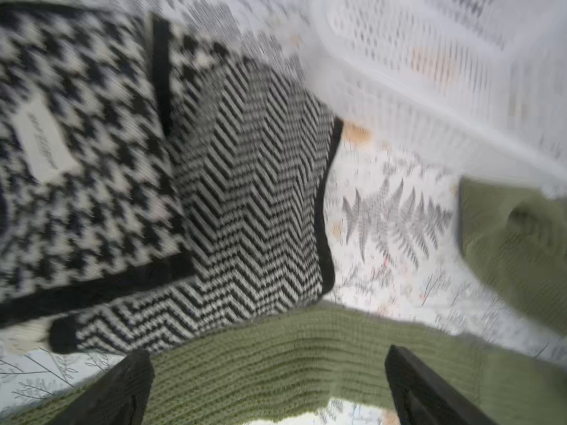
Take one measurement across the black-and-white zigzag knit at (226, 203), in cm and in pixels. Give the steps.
Actual size ≈ 22.8 cm
Endpoints: (180, 343), (271, 70)
Size in the image = sqrt((271 - 180)^2 + (343 - 70)^2) = 288 px
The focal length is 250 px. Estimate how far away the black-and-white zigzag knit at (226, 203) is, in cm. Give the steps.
Depth = focal length * actual size / size in the image = 250 * 22.8 / 288 = 19.8 cm
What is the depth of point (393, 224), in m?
0.292
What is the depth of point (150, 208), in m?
0.156
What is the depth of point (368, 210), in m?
0.286
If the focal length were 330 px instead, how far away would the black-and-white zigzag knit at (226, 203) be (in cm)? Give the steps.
Depth = focal length * actual size / size in the image = 330 * 22.8 / 288 = 26.1 cm
